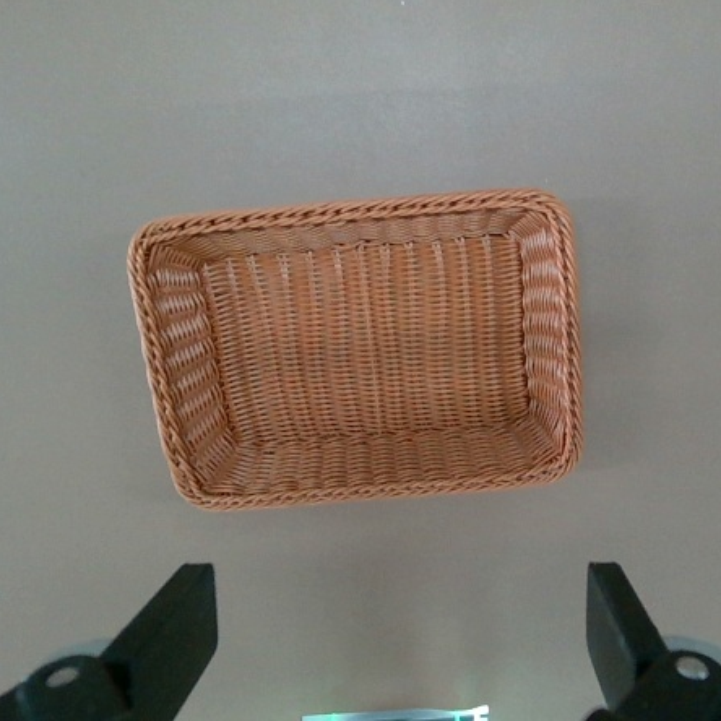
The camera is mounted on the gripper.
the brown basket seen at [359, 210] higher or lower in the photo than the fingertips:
higher
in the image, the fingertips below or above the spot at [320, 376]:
below
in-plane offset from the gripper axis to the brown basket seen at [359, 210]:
left: 5.4 cm, then up: 13.1 cm
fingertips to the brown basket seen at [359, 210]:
35.4 cm
